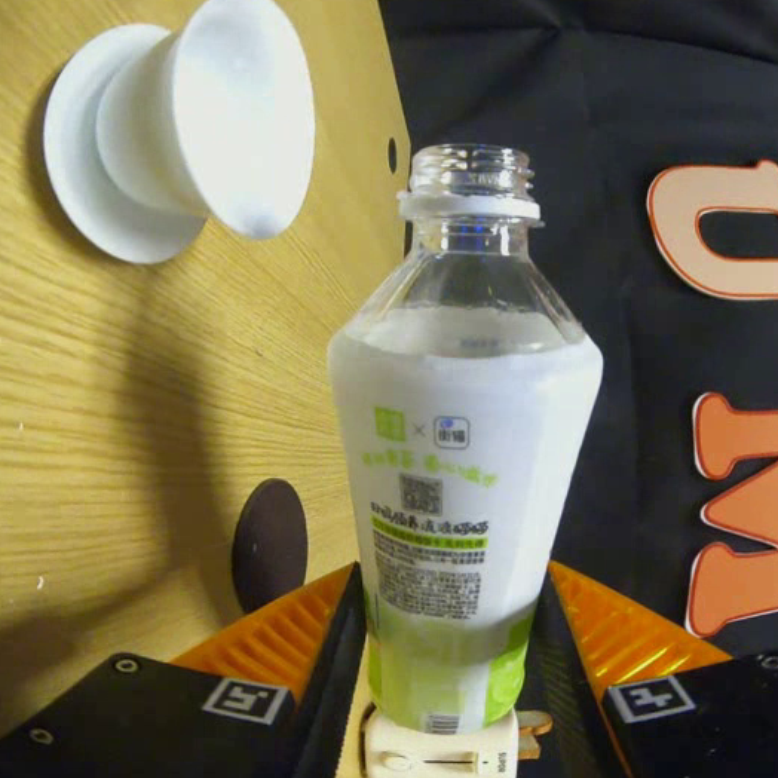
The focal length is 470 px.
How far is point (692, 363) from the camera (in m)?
0.503
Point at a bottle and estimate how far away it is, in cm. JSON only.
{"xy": [463, 355], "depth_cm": 8.1}
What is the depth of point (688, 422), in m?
0.485
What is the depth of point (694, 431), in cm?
48.0
